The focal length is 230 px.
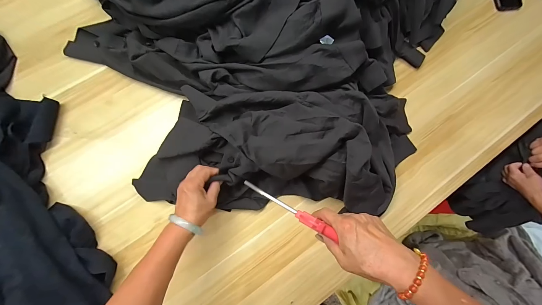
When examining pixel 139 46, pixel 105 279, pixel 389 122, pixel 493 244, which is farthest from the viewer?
pixel 493 244

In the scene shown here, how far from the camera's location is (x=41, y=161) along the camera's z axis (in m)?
0.465

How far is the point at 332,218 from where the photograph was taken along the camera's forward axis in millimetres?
333

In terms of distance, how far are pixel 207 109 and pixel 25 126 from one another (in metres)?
0.363

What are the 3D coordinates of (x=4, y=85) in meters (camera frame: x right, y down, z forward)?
(-0.548, -0.137, 0.472)

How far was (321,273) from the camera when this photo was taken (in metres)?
0.503

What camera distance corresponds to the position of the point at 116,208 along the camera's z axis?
18.53 inches

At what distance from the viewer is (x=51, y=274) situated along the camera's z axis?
39.7 centimetres

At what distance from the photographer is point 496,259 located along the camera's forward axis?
1099 mm

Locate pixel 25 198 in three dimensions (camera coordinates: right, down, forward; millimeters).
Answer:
(-446, 84, 417)

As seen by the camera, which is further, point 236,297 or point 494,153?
point 494,153

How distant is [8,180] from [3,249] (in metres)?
0.119

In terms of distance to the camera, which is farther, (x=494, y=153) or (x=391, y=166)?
(x=494, y=153)

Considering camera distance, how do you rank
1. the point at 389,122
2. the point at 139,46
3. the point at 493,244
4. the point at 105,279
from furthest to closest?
the point at 493,244 → the point at 389,122 → the point at 139,46 → the point at 105,279

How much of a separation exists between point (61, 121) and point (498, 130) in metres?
1.032

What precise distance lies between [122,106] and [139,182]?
0.559 feet

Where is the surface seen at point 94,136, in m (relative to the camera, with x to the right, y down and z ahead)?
(-0.377, -0.035, 0.491)

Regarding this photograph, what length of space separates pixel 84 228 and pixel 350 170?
52.4cm

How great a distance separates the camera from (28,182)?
43.8 centimetres

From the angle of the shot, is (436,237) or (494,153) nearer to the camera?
(494,153)

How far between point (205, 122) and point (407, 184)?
0.491 metres

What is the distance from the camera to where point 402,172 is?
0.557 meters

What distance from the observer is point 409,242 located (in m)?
1.220
